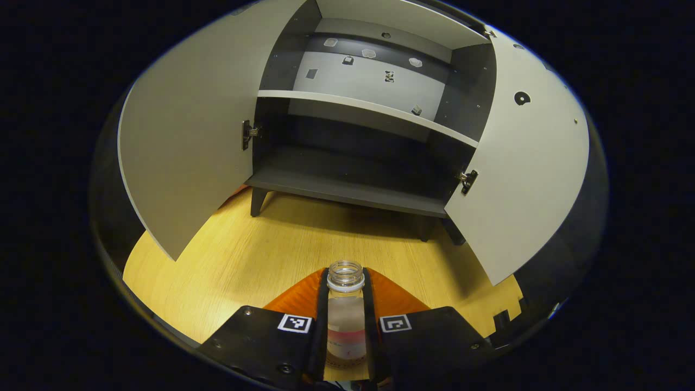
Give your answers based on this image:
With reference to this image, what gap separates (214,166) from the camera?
18.5 centimetres

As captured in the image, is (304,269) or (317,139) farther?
(317,139)

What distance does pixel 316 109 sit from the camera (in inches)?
17.77

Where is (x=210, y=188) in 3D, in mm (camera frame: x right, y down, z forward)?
(-189, -16, 185)

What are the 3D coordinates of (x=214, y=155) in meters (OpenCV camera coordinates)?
(-0.178, -0.066, 0.176)

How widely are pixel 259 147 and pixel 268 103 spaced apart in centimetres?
11.0

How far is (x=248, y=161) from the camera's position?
0.918 feet

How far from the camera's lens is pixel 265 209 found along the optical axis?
0.408 meters

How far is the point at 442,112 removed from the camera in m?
0.434

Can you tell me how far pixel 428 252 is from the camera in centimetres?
40.5

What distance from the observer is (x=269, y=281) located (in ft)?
0.848

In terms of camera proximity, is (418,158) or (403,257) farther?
(418,158)

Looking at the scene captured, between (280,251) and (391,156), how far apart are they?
18.04 inches

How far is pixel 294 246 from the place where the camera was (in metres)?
0.340

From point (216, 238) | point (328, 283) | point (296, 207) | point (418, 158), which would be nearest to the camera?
point (328, 283)

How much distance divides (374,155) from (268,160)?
33.0cm

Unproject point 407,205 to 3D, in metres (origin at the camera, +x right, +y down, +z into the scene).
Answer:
(0.123, 0.016, 0.340)

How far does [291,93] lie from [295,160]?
0.672 feet

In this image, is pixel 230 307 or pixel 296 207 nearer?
pixel 230 307

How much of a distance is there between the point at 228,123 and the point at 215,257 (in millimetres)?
284

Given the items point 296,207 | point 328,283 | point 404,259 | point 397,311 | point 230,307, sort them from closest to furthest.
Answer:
point 397,311
point 328,283
point 230,307
point 404,259
point 296,207

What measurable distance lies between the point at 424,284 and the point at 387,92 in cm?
60.5

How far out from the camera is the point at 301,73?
1.274 ft
